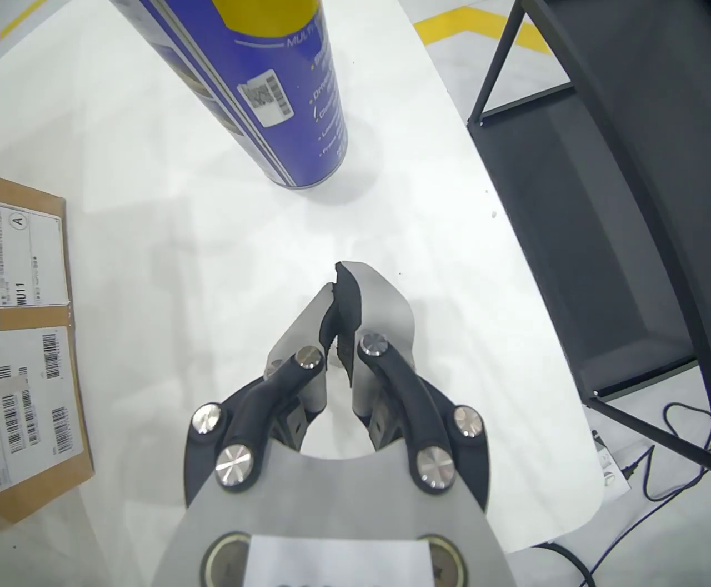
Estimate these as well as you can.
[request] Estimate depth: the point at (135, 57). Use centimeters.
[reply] ~21.0 centimeters.
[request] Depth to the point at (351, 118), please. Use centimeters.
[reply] ~17.7 centimeters.
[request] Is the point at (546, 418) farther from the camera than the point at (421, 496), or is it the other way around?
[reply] The point at (546, 418).
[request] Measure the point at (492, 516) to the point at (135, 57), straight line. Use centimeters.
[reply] ~44.9 centimeters.
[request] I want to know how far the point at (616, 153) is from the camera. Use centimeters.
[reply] ~31.2 centimeters.
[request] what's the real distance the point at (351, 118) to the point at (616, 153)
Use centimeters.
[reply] ~38.5 centimeters.
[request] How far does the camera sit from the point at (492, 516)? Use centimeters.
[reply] ~15.6 centimeters.
